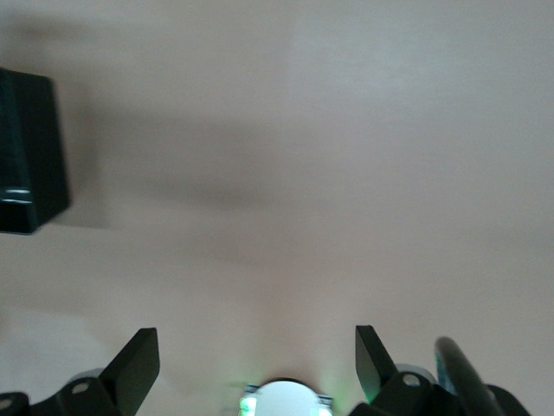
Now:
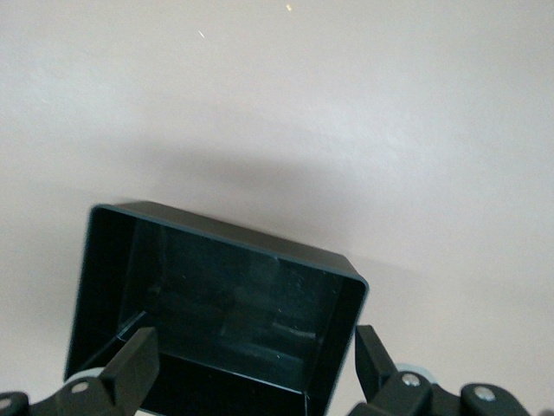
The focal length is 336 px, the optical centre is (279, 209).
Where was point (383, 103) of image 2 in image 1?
out of view
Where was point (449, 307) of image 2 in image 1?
out of view
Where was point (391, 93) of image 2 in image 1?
out of view
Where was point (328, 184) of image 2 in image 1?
[464, 70]
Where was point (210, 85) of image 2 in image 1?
out of view
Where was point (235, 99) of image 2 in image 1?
out of view
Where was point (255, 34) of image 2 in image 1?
out of view
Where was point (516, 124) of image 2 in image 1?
out of view
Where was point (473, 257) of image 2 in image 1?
out of view
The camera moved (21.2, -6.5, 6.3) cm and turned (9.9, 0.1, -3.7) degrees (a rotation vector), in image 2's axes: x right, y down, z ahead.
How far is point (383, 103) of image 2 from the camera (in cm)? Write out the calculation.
In image 1: out of view, so can't triangulate
Estimated depth ≈ 42.1 cm
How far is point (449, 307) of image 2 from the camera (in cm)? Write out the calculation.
In image 1: out of view, so can't triangulate
Estimated depth ≈ 45.7 cm
